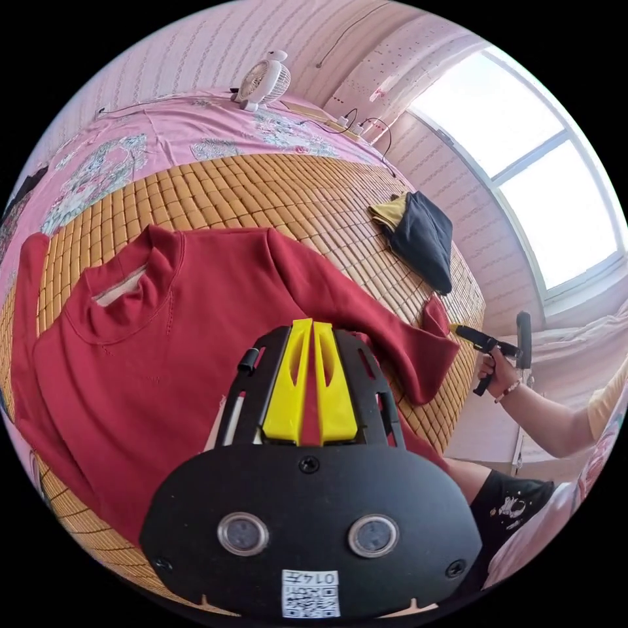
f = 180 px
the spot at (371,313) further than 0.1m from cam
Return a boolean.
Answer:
true
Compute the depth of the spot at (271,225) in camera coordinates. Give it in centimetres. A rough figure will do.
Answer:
Somewhere near 29cm.
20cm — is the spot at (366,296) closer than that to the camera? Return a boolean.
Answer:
false
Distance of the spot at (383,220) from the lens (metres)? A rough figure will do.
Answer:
Close to 0.43m.
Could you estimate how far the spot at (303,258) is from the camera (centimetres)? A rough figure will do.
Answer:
That's 26cm.
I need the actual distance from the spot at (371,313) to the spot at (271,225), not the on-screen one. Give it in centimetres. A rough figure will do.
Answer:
I get 23cm.
